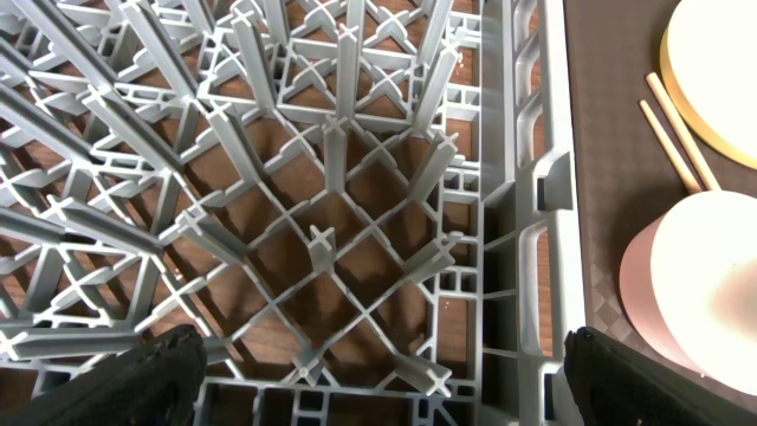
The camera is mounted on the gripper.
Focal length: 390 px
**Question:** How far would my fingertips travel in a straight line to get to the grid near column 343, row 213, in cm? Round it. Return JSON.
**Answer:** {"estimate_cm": 17}

